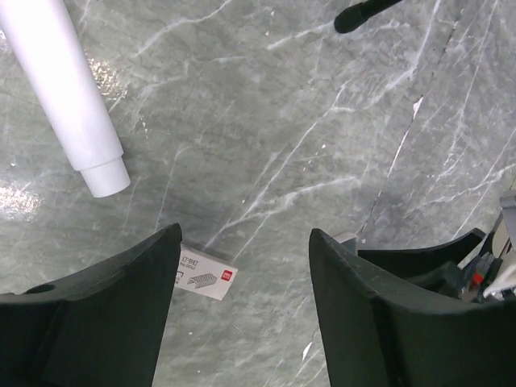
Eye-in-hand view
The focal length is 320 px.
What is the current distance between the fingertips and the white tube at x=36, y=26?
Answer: approx 14.9cm
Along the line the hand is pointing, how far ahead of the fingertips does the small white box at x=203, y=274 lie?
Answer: The small white box is 3.0cm ahead.
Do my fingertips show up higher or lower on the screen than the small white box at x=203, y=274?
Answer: The fingertips are higher in the photo.
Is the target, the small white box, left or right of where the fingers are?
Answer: I'd say left.
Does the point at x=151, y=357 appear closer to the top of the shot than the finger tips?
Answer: No.
